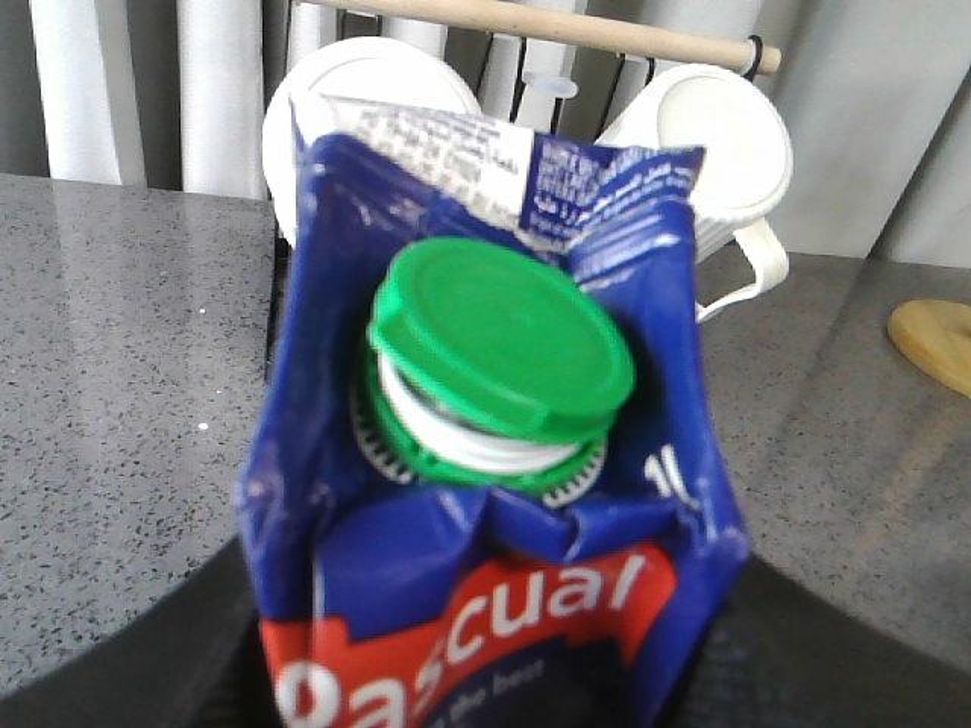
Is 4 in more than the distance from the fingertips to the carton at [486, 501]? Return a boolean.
true
